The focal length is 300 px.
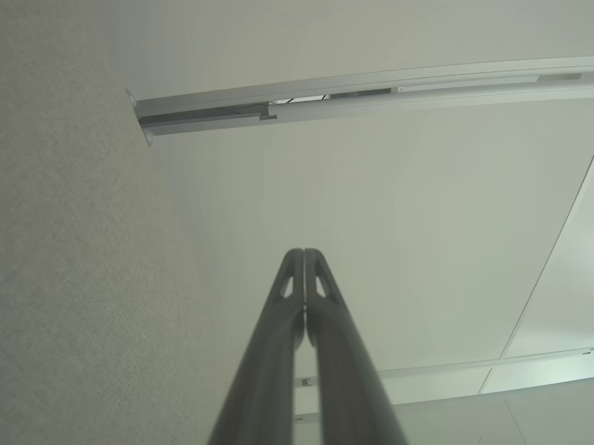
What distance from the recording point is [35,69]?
0.629 feet

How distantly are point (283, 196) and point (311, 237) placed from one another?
0.128m

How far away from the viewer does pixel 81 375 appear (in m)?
0.199

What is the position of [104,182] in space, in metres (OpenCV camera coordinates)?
(-0.156, -0.033, 0.251)

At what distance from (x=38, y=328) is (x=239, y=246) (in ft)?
1.960

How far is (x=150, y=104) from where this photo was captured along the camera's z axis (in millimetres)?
588

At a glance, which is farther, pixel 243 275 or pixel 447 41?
pixel 243 275

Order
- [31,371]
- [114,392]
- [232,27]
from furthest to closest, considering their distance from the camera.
[232,27] → [114,392] → [31,371]

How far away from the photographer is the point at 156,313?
31.5cm

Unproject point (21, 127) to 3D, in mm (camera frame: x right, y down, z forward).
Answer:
(-158, -55, 175)

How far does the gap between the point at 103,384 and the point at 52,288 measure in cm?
8.7

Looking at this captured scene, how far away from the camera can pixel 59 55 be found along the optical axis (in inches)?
8.46

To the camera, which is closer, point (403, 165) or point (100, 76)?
point (100, 76)

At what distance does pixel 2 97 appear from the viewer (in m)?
0.165

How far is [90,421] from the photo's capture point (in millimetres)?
202

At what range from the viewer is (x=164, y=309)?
33.3 centimetres

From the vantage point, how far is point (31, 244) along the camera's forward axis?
17.3cm

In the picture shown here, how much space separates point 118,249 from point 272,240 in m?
0.506

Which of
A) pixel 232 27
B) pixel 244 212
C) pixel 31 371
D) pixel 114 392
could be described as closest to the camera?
pixel 31 371

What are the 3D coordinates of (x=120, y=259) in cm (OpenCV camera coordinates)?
(-14.8, 3.2, 25.8)

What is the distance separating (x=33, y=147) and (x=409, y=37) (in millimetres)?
581

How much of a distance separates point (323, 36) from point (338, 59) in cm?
4.7

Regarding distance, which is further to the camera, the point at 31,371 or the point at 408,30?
the point at 408,30
